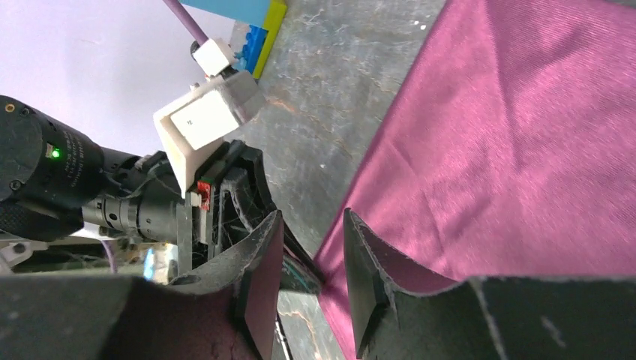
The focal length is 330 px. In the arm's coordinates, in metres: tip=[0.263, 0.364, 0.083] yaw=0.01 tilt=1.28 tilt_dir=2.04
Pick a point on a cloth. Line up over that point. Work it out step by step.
Cloth: pixel (493, 189)
Going straight down, the gripper lands at: (414, 220)
Gap right in the image ≈ 0.048 m
Gap up in the image ≈ 0.013 m
Image right, in the arm's axes = (cos(yaw), sin(yaw)) = (cos(0.01), sin(0.01)) = (1.000, 0.010)
Image up, in the arm's axes = (-sin(yaw), cos(yaw)) = (-0.010, 1.000)
Move = gap right · image right + gap up · image up = 0.048 · (1.000, 0.010) + 0.013 · (-0.010, 1.000) = (0.048, 0.013) m
Goal = tip + move = (0.263, 0.364) + (0.048, 0.013) = (0.311, 0.377) m
Distance to move = √(0.048² + 0.013²) = 0.050 m
Lined up before the move (within 0.02 m)? 0.050 ≥ 0.02, so no
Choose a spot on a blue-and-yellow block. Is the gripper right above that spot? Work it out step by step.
Blue-and-yellow block: pixel (265, 19)
Going straight down, the gripper lands at: (414, 220)
Gap right in the image ≈ -0.179 m
Gap up in the image ≈ 0.227 m
Image right, in the arm's axes = (cos(yaw), sin(yaw)) = (cos(0.01), sin(0.01)) = (1.000, 0.010)
Image up, in the arm's axes = (-sin(yaw), cos(yaw)) = (-0.010, 1.000)
Move = gap right · image right + gap up · image up = -0.179 · (1.000, 0.010) + 0.227 · (-0.010, 1.000) = (-0.181, 0.225) m
Goal = tip + move = (0.263, 0.364) + (-0.181, 0.225) = (0.082, 0.589) m
Distance to move = √((-0.181)² + 0.225²) = 0.289 m
Lined up (within 0.02 m)? 0.289 ≥ 0.02, so no
